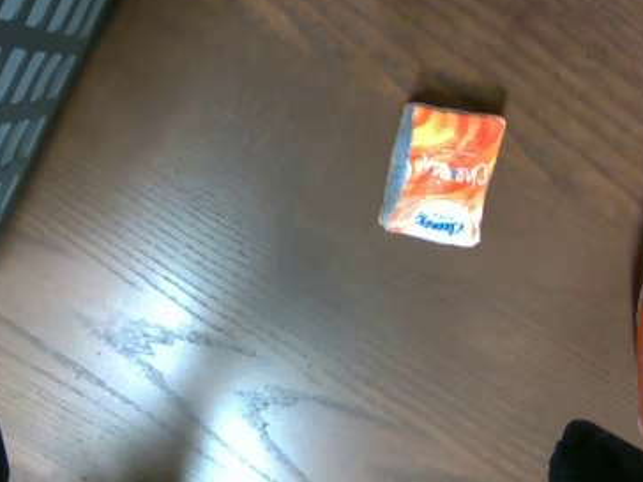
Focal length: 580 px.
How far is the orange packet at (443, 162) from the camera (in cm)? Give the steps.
Actual span ~ 7.4 cm
Endpoints: (427, 240), (455, 110)
Apparent span = sqrt((455 - 427)**2 + (240 - 110)**2) = 133 px
Distance from the camera = focal length * actual span / apparent span = 580 * 7.4 / 133 = 32.3 cm
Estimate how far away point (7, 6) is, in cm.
21.3
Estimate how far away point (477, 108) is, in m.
0.336
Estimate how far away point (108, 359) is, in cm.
38.9
